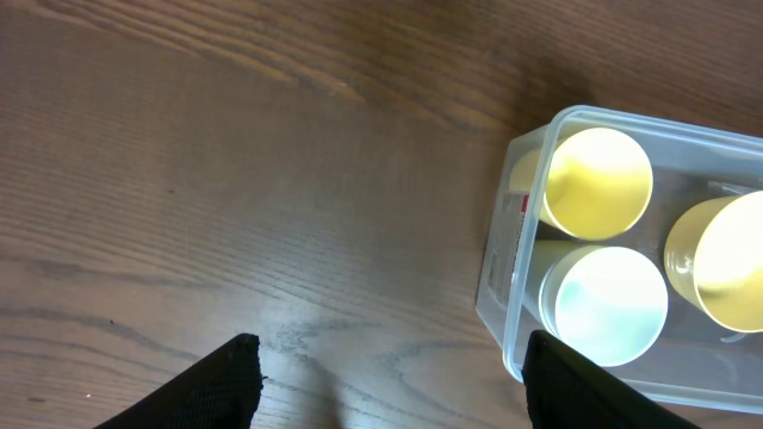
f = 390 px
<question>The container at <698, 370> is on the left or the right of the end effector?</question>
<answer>right</answer>
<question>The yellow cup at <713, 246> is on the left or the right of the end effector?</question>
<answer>right</answer>
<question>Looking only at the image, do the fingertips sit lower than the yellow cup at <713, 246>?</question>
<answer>yes</answer>
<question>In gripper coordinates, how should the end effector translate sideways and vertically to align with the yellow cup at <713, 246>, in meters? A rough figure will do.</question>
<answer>right 0.28 meters, down 0.09 meters</answer>
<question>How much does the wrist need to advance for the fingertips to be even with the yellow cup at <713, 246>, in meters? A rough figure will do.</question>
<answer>0.21 meters</answer>
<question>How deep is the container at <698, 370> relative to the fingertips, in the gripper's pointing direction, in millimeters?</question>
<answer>202 millimeters</answer>
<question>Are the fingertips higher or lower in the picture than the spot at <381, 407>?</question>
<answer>higher</answer>
